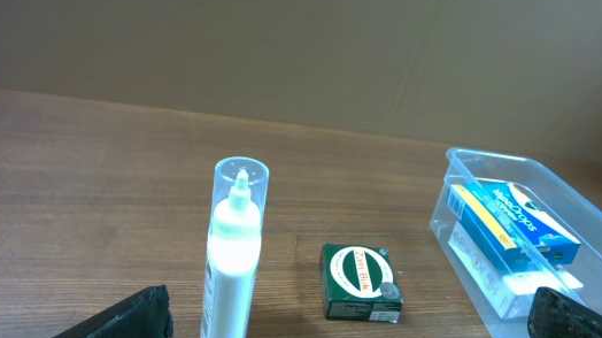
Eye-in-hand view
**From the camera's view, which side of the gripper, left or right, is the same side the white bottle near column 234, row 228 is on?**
Left.

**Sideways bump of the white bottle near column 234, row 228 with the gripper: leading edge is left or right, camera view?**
Left.

